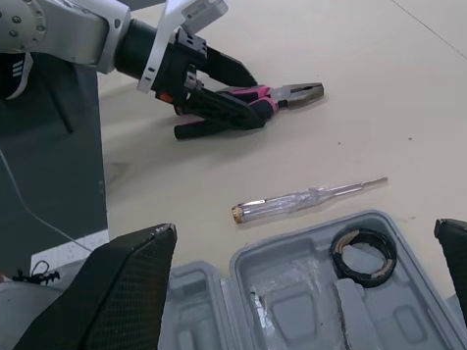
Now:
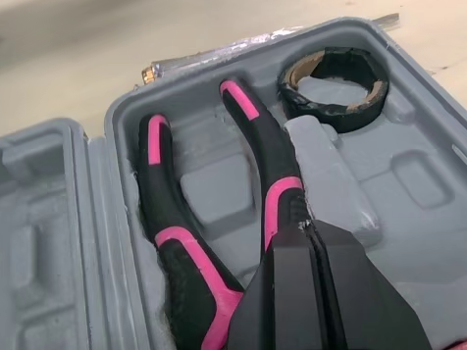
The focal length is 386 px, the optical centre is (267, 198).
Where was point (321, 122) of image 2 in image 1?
[355, 282]
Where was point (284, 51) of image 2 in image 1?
[335, 229]
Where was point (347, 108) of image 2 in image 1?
[371, 276]
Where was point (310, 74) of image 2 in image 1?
[349, 242]
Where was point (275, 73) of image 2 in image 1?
[329, 241]
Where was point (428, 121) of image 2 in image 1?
[416, 289]
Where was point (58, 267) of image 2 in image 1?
out of view
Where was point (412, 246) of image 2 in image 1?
out of view
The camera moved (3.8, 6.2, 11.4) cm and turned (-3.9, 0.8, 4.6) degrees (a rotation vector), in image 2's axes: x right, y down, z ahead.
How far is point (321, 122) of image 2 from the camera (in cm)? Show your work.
In image 1: (355, 282)
Lens distortion: small
Without the rotation = (355, 282) rotated by (3.9, -0.8, -4.6) degrees = (354, 248)
Shift in y = 248 - 122 = 126 px
Pixels from centre = 248 - 198 = 50 px
Depth = (focal length · move down - pixels from centre · move ahead) / shift = (386 · 6.2 - 50 · 11.4) / 126 = (2393.2 - 570) / 126 = 1823.2 / 126 = 14.5 cm
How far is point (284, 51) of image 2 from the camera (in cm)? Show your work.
In image 1: (335, 229)
Lens distortion: small
Without the rotation = (335, 229) rotated by (3.9, -0.8, -4.6) degrees = (330, 197)
Shift in y = 197 - 51 = 146 px
Pixels from centre = 197 - 198 = -1 px
Depth = (focal length · move down - pixels from centre · move ahead) / shift = (386 · 6.2 - (-1) · 11.4) / 146 = (2393.2 - (-11.4)) / 146 = 2404.6 / 146 = 16.5 cm
